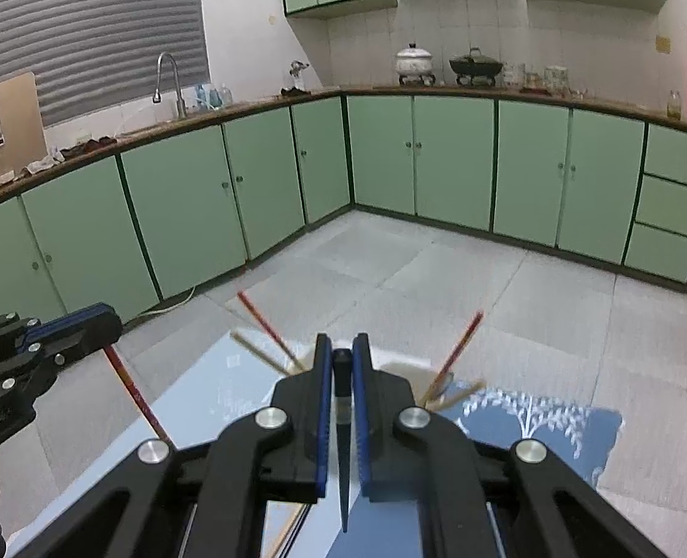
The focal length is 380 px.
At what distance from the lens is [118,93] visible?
1533 mm

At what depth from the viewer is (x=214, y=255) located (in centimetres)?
168.8

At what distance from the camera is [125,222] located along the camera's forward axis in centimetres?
133.1

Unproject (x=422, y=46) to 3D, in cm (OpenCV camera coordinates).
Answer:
(52.3, -149.8, 206.9)

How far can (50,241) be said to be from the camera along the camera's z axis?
109.6 cm

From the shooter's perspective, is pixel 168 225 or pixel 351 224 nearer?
pixel 168 225

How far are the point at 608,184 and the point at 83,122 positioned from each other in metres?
2.536

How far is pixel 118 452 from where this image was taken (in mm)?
410

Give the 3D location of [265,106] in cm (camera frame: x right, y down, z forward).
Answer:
(-37.8, -83.3, 166.3)

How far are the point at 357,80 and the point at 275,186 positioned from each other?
4.197 ft

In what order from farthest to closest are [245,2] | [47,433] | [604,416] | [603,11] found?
1. [245,2]
2. [603,11]
3. [47,433]
4. [604,416]

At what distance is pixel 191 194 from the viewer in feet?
4.947

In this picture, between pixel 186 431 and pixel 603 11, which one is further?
pixel 603 11

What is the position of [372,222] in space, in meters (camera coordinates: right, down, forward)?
(0.175, -0.336, 2.238)

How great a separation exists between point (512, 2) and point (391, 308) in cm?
186.5

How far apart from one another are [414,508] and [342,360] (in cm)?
32.3

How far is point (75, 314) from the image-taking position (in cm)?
15.8

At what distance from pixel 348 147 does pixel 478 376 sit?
1.614m

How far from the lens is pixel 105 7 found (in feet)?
4.147

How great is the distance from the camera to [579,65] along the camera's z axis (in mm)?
1519

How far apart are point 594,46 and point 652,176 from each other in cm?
85.2

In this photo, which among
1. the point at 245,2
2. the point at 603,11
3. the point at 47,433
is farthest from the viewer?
the point at 245,2
